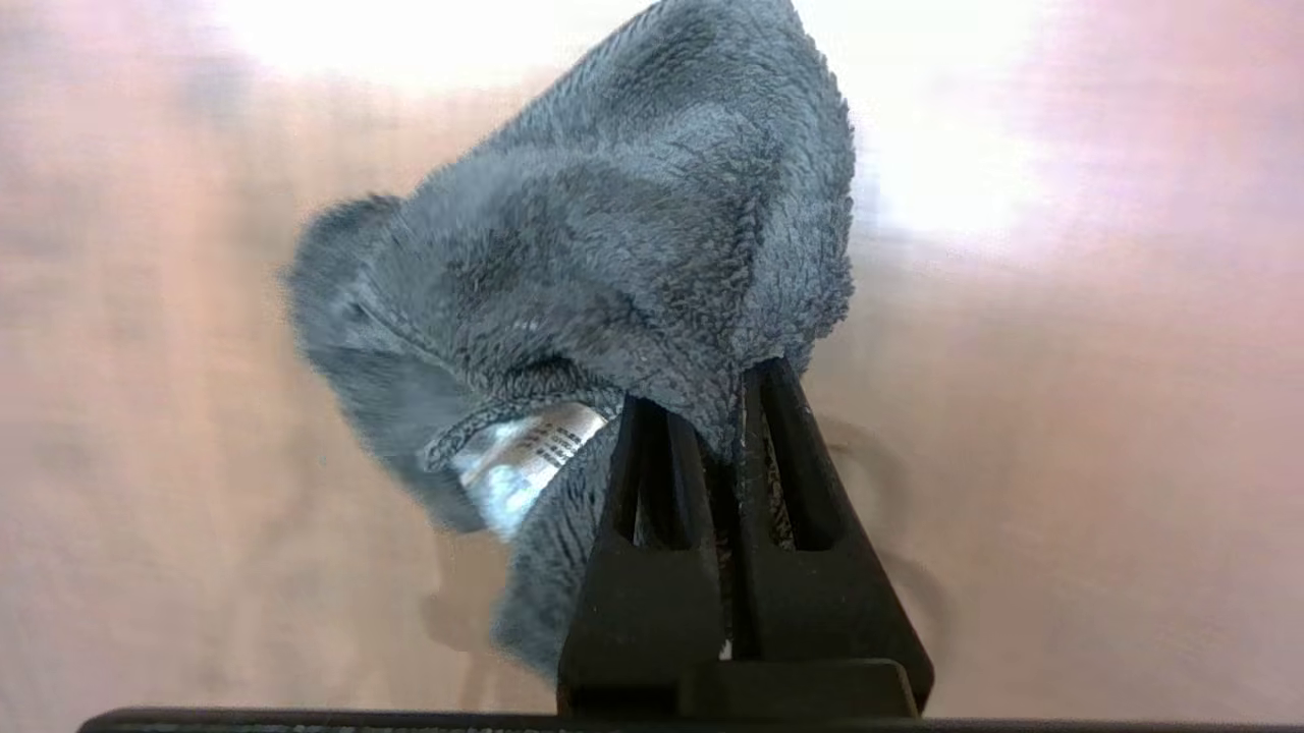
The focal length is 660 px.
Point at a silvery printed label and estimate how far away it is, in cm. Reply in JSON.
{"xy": [525, 459], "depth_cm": 12.5}
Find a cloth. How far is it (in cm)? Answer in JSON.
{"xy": [612, 254], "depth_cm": 11.1}
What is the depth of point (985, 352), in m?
0.133
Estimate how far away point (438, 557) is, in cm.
16.3
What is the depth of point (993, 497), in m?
0.142
